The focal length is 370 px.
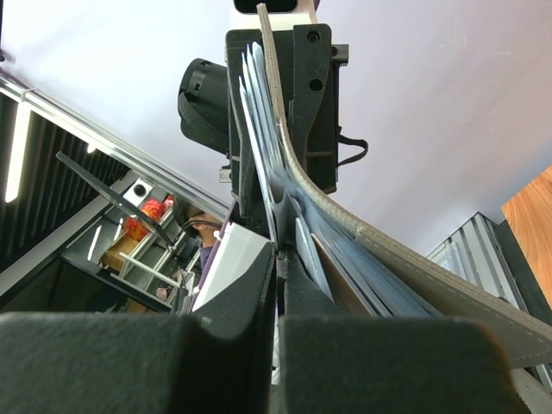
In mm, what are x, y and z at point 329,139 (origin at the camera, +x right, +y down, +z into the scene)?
(33, -42, 228)

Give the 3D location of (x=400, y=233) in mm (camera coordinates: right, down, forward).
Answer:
(251, 53, 734)

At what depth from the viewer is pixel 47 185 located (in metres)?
3.81

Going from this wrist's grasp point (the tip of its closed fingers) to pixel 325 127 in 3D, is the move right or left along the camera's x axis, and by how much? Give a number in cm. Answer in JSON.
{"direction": "right", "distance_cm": 2.8}

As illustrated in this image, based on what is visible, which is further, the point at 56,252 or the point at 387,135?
the point at 56,252

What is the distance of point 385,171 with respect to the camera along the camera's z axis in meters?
0.67

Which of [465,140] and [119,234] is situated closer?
[465,140]

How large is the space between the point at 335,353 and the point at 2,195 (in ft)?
12.65

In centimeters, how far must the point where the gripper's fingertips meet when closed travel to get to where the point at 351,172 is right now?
56.4

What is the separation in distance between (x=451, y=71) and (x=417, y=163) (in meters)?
0.16

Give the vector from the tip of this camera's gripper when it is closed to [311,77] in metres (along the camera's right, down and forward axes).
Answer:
(0.018, -0.092, 0.059)

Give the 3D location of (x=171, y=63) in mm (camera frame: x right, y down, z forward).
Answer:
(-181, -249, 650)

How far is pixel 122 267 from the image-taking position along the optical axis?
446.3cm

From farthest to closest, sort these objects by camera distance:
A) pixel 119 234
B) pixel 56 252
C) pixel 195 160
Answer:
1. pixel 119 234
2. pixel 56 252
3. pixel 195 160

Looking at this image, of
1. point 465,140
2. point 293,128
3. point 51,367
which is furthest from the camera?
point 465,140

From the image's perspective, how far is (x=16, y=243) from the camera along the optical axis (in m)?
3.83

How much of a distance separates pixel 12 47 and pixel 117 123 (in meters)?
0.23

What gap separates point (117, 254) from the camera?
449.1cm

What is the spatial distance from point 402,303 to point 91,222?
5.09 metres

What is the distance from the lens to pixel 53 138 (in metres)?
3.48

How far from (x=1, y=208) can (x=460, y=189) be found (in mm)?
3737

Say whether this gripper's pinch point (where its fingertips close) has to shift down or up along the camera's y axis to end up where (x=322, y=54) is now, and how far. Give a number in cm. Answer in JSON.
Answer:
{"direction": "up", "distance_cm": 10.6}

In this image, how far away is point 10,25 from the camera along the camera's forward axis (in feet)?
2.27

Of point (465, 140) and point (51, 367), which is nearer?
point (51, 367)

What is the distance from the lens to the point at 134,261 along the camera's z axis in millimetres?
4427

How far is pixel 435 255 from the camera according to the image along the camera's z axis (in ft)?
2.37

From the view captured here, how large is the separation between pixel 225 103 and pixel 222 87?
0.046 ft
